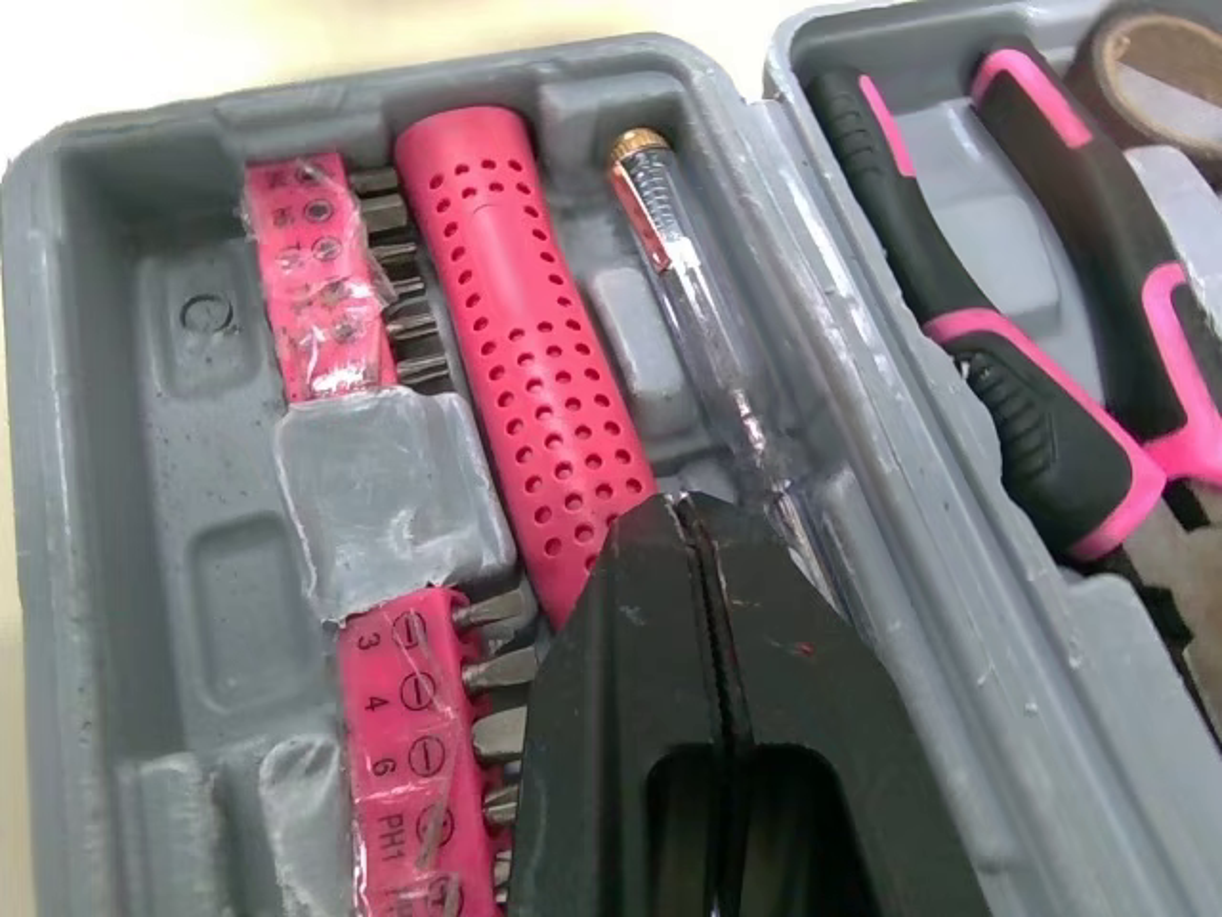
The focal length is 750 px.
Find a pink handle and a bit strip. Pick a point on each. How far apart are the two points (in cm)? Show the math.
Pink handle: at (518, 325), depth ≈ 11.2 cm
Bit strip: at (306, 268), depth ≈ 11.6 cm
Difference across the image ≈ 3.5 cm
Depth difference = 11.6 − 11.2 = 0.4 cm
Straight-line distance = √(difference across the image² + depth difference²) = √(3.5² + 0.4²) = 3.5 cm
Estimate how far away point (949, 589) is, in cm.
10.4
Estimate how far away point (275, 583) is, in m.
0.107
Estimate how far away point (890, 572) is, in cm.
10.8
